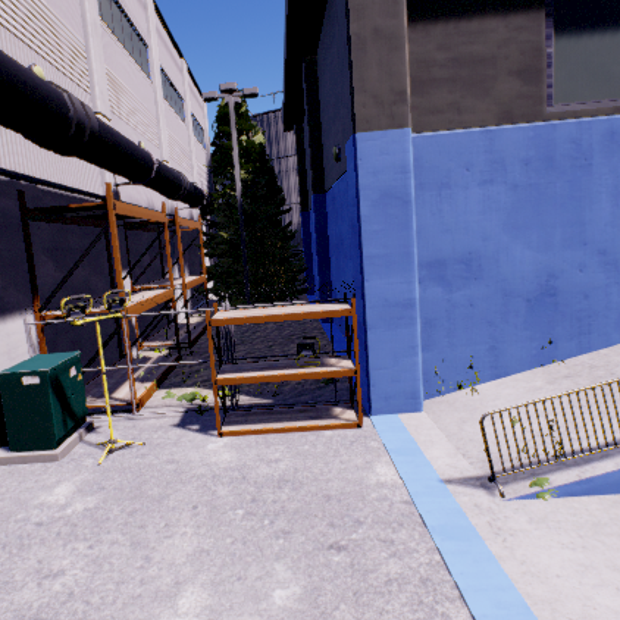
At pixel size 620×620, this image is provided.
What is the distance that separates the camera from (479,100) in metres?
8.67

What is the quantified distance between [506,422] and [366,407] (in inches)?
94.6

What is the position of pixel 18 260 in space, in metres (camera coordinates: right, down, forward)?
(-5.83, -0.98, 8.79)

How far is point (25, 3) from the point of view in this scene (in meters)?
9.73

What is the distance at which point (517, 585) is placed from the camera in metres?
4.56

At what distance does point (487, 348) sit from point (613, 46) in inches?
228

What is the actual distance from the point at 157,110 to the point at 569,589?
72.6 ft

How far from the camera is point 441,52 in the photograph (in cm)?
851

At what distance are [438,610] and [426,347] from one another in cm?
540

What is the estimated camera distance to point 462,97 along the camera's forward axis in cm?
865

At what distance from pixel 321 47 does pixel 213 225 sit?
12.7m

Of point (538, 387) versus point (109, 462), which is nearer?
point (109, 462)

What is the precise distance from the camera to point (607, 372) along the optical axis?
848 centimetres

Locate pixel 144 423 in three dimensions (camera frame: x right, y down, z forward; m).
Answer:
(-3.31, 2.25, 9.06)

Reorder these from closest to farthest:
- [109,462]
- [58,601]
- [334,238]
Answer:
[58,601], [109,462], [334,238]

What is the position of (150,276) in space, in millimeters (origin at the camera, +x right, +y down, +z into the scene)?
(-6399, -1327, 18097)

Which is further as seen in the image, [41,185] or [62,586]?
[41,185]

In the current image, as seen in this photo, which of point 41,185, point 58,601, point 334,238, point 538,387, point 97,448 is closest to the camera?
point 58,601

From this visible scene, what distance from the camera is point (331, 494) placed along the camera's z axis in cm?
628

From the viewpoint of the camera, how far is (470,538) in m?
5.24

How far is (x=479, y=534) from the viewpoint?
5.32 metres

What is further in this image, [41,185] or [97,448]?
[41,185]

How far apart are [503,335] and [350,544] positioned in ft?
18.2
